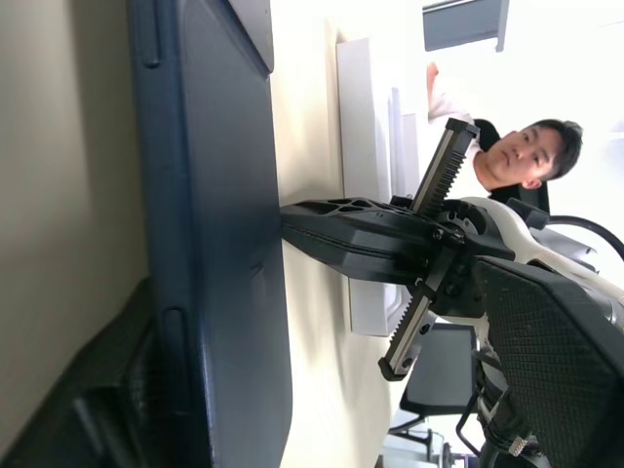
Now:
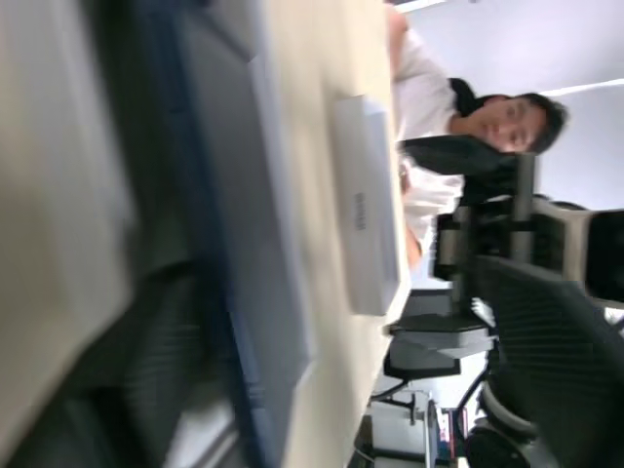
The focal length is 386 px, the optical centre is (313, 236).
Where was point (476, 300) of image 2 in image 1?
hidden
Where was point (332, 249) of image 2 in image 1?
hidden
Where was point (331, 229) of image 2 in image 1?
hidden
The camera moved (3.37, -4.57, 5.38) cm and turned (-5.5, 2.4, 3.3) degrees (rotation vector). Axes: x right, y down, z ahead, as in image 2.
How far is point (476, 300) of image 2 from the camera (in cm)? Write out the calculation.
Match in image 1: hidden, so can't triangulate
Estimated depth: about 20.5 cm
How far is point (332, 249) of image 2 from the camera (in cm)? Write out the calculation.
Match in image 1: hidden, so can't triangulate
Estimated depth: about 28.2 cm
